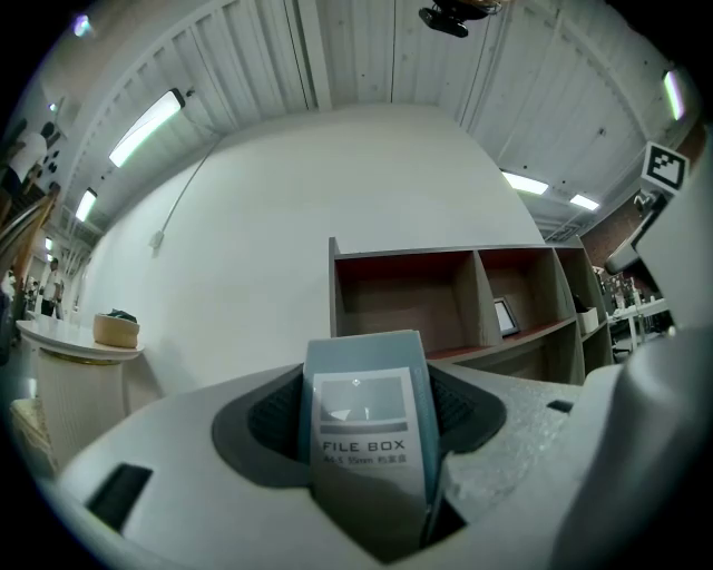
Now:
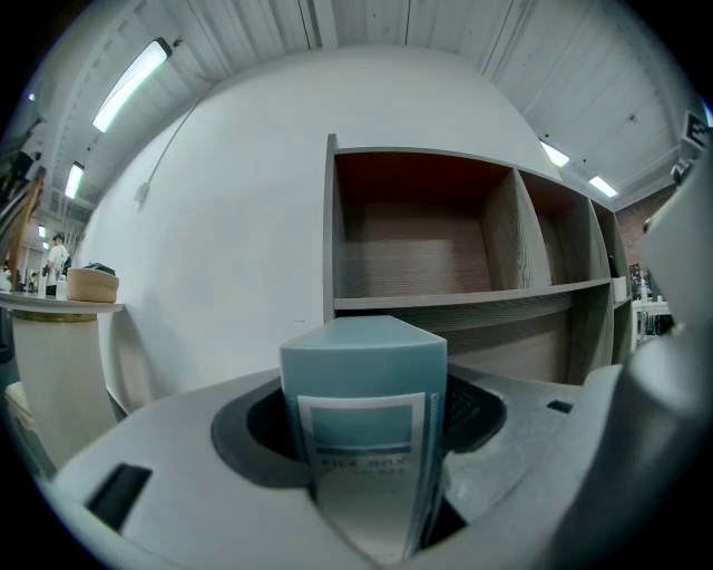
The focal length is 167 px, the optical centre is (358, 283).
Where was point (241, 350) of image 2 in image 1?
hidden
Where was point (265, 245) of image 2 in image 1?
[281, 312]
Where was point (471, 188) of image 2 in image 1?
[442, 266]
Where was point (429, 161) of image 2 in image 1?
[405, 257]
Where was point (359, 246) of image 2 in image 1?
[355, 316]
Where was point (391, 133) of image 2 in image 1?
[379, 210]
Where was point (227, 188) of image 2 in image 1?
[244, 257]
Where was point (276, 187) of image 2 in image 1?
[287, 262]
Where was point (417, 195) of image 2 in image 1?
[399, 274]
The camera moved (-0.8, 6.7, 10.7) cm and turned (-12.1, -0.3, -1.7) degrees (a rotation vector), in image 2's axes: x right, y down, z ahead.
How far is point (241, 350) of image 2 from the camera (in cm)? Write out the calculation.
In image 1: hidden, so can't triangulate
Depth ~ 31.6 cm
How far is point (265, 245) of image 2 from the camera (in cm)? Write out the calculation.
In image 1: (281, 312)
Lens distortion: too large to triangulate
Depth ~ 34.4 cm
